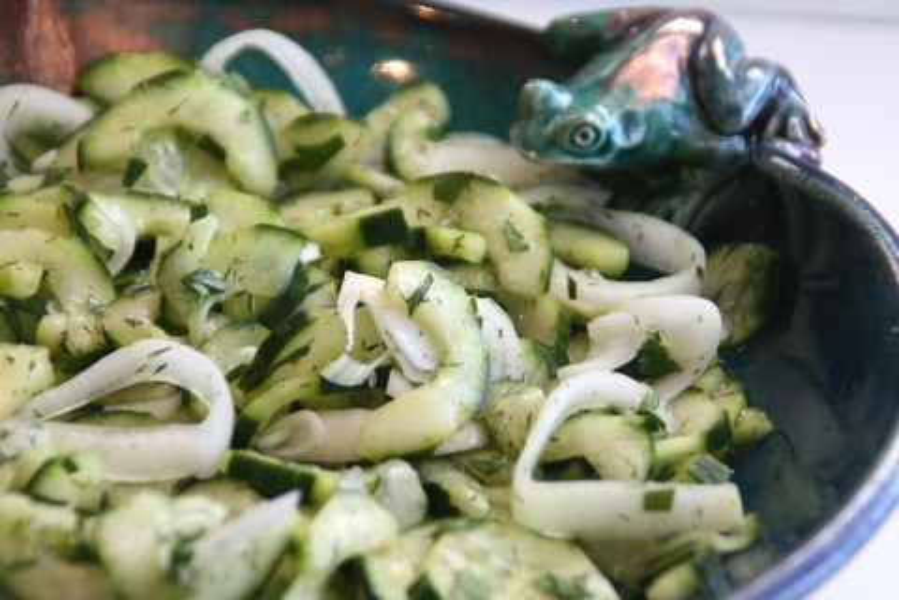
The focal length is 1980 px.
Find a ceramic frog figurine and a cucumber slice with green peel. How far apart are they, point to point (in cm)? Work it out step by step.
Ceramic frog figurine: pixel (662, 105), depth: about 41.9 cm
Cucumber slice with green peel: pixel (191, 115), depth: about 41.4 cm
Offset across the image: about 9.9 cm
Depth offset = 41.9 - 41.4 = 0.5 cm
Total distance = sqrt(offset across the image^2 + depth offset^2) = sqrt(9.9^2 + 0.5^2) = 9.9 cm
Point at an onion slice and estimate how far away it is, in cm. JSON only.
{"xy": [611, 494], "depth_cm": 33.9}
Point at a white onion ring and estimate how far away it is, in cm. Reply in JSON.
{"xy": [285, 60], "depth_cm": 47.5}
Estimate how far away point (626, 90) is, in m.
0.42
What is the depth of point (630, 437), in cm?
35.0
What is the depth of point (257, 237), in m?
0.39
